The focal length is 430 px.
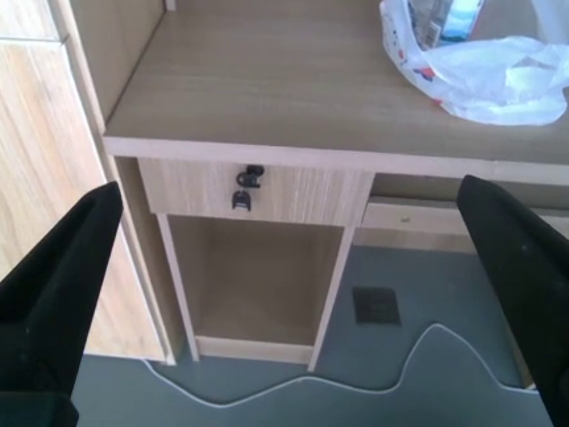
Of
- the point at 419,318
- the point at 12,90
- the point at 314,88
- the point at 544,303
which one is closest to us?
the point at 544,303

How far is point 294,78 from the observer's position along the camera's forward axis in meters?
0.560

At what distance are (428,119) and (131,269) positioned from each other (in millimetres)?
469

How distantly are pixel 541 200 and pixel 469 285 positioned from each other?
63.0 cm

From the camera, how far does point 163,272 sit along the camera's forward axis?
0.759 m

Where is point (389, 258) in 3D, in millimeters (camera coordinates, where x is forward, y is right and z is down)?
(1196, 278, 122)

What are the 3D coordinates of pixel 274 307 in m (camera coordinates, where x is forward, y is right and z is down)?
(0.951, -0.023, 0.206)

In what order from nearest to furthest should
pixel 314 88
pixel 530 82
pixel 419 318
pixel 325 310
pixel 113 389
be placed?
1. pixel 530 82
2. pixel 314 88
3. pixel 325 310
4. pixel 113 389
5. pixel 419 318

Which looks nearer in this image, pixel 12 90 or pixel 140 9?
pixel 12 90

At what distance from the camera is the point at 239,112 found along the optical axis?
51.0cm

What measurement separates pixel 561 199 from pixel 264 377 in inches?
26.59

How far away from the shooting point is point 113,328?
80.8 cm

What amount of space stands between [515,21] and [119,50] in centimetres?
49.6

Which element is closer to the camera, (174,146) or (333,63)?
(174,146)

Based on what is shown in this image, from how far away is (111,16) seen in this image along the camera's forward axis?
1.536 feet

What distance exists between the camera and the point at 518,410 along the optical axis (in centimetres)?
98.7

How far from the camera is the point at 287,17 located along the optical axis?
66.0 centimetres

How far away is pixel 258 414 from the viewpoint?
3.038 ft

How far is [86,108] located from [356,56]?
0.361m

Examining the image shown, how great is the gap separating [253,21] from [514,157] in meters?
0.403

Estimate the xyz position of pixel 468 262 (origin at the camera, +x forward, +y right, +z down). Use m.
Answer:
(1.213, 0.490, 0.133)

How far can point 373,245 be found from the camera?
1211 mm

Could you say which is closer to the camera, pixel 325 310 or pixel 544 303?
pixel 544 303
